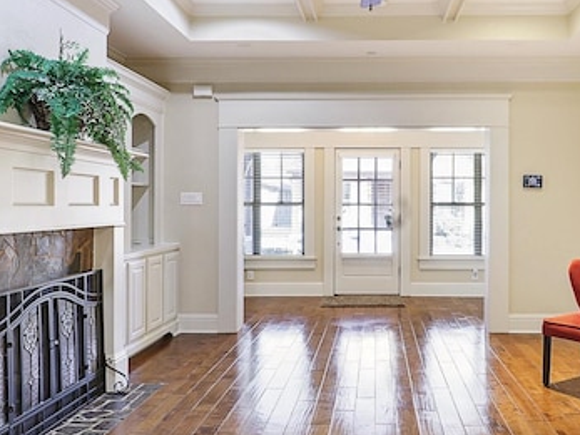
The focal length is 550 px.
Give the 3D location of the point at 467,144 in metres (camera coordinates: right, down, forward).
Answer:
(2.37, -0.97, 7.07)

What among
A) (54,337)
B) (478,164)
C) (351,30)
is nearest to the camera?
(54,337)

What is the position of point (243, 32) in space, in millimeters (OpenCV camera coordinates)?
(-377, -1570, 4719)

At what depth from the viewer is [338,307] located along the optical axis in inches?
264

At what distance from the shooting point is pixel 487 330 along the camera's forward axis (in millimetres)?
5178

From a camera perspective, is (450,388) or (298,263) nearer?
(450,388)

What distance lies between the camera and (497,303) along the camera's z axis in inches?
204

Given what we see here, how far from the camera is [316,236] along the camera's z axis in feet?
24.5

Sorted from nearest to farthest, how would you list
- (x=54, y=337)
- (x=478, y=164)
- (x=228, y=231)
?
(x=54, y=337) → (x=228, y=231) → (x=478, y=164)

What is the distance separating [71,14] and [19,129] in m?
1.16

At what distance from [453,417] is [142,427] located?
1764 millimetres

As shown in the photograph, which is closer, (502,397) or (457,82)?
(502,397)

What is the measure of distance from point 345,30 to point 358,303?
347cm

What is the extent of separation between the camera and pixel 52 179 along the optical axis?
10.1 feet

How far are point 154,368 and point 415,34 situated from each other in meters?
3.37

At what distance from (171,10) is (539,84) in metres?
3.40

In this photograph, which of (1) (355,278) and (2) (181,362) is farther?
(1) (355,278)

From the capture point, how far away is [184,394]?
3799 mm

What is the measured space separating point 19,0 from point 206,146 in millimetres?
2571

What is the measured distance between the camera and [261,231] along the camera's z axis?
763 cm

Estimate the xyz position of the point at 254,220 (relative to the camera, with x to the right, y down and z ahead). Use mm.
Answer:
(-440, 25, 7639)

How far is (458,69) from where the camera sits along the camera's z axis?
5.08 m

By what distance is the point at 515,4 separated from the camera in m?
4.22
